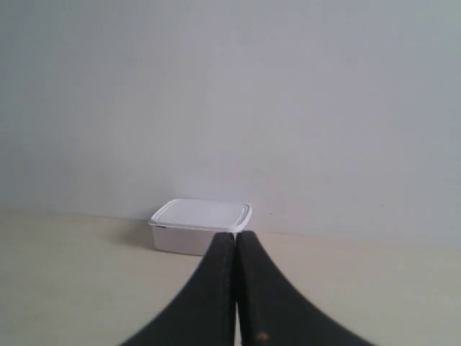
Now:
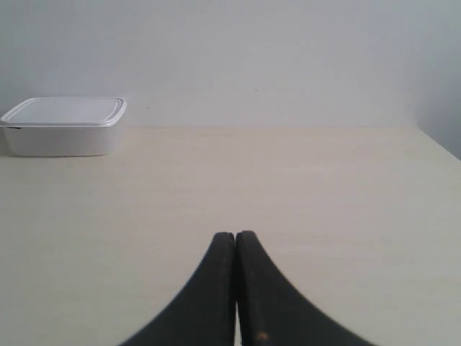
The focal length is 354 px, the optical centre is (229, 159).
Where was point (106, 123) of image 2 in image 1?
[235, 228]
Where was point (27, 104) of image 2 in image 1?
[171, 205]
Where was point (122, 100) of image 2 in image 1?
[248, 206]
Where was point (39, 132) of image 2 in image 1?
[179, 232]
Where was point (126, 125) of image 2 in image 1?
[249, 228]
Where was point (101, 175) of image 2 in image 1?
hidden
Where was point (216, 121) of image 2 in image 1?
[337, 231]
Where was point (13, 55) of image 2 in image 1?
[167, 165]
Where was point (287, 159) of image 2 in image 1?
[419, 285]
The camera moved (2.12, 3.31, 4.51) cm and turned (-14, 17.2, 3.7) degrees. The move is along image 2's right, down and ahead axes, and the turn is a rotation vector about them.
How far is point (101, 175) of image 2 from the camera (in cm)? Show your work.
Match in image 1: hidden, so can't triangulate
Depth by eye ≈ 54.6 cm
